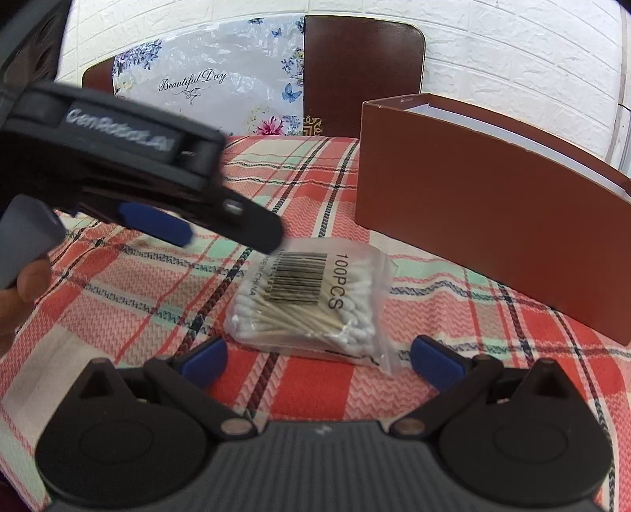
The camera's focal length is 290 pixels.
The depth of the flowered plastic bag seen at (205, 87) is 452 mm.
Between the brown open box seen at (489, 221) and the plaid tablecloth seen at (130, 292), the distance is 247 mm.
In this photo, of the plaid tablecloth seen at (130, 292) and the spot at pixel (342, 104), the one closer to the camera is the plaid tablecloth seen at (130, 292).
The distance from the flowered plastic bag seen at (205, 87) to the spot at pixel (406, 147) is 479 mm.
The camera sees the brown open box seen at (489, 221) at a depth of 172 mm.
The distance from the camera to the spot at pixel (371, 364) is 134 mm.
